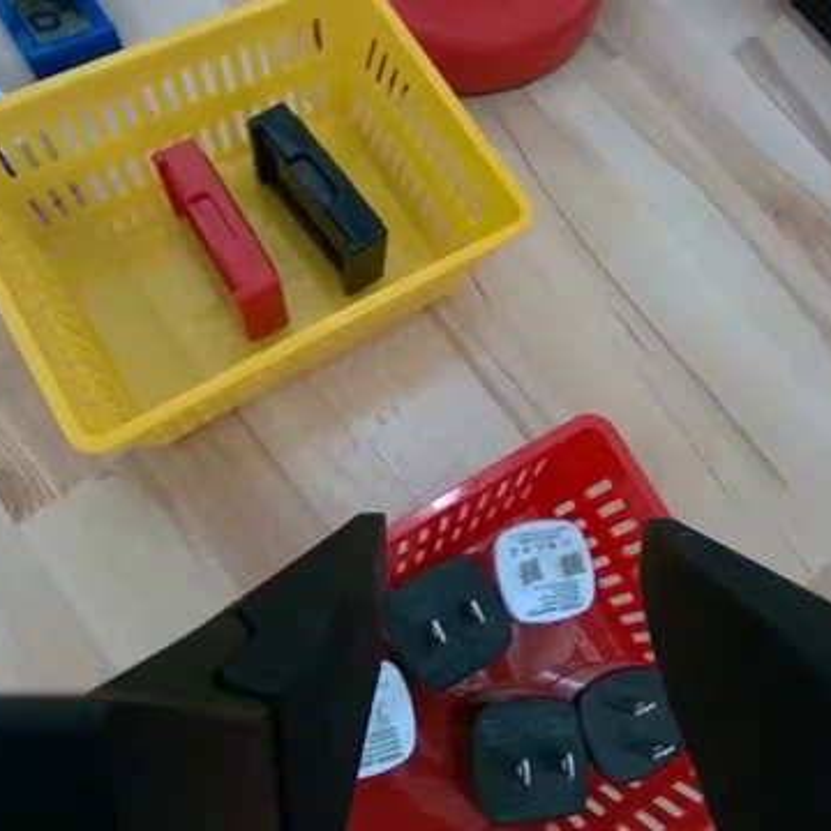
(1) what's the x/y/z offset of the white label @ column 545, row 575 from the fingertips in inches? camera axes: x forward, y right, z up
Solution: (4.6, 0.7, -1.1)
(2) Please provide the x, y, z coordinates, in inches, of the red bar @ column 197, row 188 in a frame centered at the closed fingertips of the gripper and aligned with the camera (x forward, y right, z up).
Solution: (5.4, -3.7, 3.8)
